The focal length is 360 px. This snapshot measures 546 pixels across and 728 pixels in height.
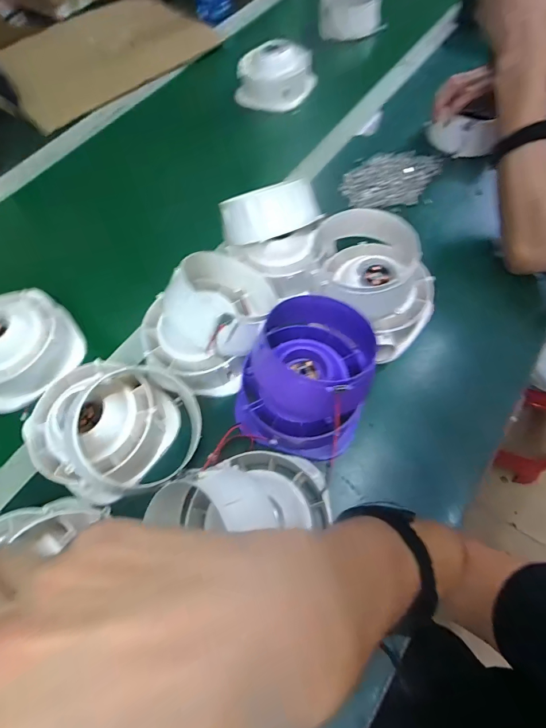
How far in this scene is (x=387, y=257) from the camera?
41.9 cm

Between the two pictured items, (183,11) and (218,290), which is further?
(183,11)

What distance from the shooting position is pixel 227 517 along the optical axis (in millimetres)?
269

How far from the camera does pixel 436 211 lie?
543 mm

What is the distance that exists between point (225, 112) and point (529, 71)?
707mm

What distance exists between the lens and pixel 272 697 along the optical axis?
0.098 m

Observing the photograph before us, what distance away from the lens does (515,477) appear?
1003mm

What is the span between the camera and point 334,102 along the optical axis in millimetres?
1015

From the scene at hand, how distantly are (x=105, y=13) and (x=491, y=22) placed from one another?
0.987 m

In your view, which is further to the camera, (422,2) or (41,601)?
(422,2)

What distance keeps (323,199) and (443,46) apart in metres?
0.506

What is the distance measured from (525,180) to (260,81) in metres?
0.509

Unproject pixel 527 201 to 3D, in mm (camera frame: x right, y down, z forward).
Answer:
(285, -182, 405)

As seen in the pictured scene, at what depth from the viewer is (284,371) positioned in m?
0.340

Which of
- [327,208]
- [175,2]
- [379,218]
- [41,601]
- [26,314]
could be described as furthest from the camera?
[175,2]

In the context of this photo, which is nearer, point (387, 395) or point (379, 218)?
point (379, 218)

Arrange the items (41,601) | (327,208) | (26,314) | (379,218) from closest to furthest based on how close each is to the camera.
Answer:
(41,601) → (379,218) → (26,314) → (327,208)

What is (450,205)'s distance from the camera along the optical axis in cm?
54.3

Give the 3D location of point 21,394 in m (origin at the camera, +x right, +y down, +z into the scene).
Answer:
(-0.317, 0.038, 0.457)

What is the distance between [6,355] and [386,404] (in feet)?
1.677

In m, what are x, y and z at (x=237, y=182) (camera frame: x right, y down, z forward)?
(-0.099, -0.508, 1.011)

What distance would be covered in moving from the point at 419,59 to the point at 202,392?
75.2cm

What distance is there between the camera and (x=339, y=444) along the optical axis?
0.388m
